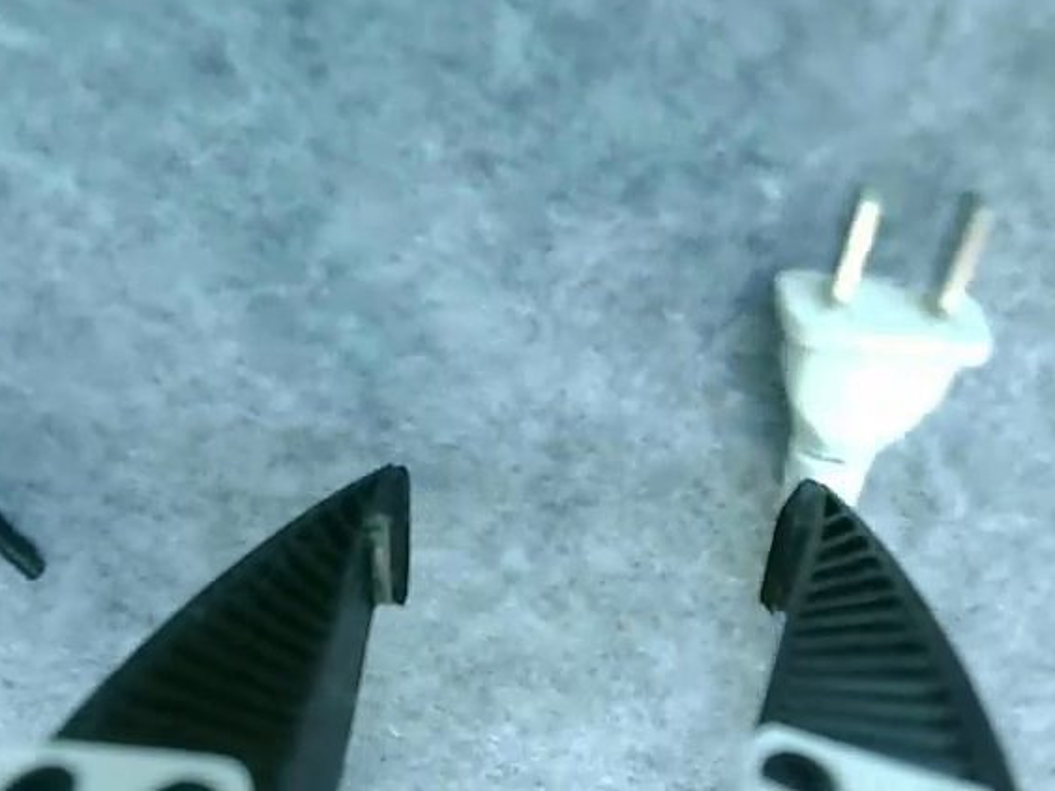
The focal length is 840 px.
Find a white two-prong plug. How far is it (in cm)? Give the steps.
Location: (876, 360)
Opposite edges: (781, 348), (992, 345)
Apparent span = √((992 - 781)² + (348 - 345)²) = 211 px
Actual span ≈ 2.7 cm
Depth = focal length · actual span / apparent span = 840 · 2.7 / 211 = 10.7 cm
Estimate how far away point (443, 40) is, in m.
0.095
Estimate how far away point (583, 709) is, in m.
0.156
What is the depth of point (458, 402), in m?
0.120
